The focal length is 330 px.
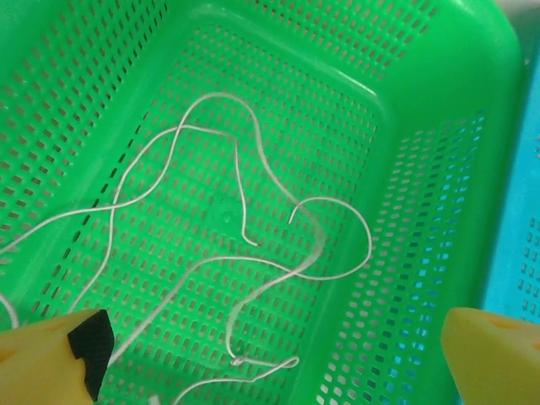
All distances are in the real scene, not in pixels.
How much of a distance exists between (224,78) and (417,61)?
0.146m

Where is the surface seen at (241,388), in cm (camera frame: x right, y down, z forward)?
(-1.9, 12.3, 21.8)

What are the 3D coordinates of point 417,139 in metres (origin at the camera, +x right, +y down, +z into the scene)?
(0.115, -0.049, 0.258)

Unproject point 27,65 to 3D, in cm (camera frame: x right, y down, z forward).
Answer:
(-10.7, -6.0, 14.5)

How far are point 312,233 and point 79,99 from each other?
17.3 centimetres

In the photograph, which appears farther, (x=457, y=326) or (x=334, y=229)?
(x=334, y=229)

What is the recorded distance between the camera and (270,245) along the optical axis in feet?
0.774

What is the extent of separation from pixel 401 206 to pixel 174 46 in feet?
0.663

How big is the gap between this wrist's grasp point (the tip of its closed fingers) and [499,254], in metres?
0.129

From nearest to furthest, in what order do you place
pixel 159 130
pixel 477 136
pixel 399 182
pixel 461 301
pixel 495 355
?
1. pixel 495 355
2. pixel 461 301
3. pixel 477 136
4. pixel 159 130
5. pixel 399 182

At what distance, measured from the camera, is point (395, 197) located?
9.79 inches

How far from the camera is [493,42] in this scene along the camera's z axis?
212 millimetres

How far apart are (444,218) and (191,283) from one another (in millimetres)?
164

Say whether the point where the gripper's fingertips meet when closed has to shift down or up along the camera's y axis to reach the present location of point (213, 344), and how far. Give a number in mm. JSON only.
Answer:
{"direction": "down", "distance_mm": 58}

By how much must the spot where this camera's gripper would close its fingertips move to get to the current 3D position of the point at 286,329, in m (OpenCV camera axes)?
(0.010, 0.054, 0.137)

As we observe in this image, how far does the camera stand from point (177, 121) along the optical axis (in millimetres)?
235

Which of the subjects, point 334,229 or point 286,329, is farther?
point 334,229

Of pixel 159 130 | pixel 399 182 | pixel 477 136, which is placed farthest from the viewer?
pixel 399 182

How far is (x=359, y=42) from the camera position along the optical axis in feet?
0.834

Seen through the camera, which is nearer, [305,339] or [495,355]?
[495,355]

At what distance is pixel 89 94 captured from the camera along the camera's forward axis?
0.632ft

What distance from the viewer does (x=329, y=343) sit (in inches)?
8.99

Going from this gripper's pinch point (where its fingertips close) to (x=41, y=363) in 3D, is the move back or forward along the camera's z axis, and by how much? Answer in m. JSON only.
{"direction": "back", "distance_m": 0.025}

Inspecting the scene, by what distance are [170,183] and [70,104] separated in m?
0.074

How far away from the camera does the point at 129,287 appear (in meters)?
0.208

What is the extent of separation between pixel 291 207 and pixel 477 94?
14.7 centimetres

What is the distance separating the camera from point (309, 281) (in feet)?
0.796
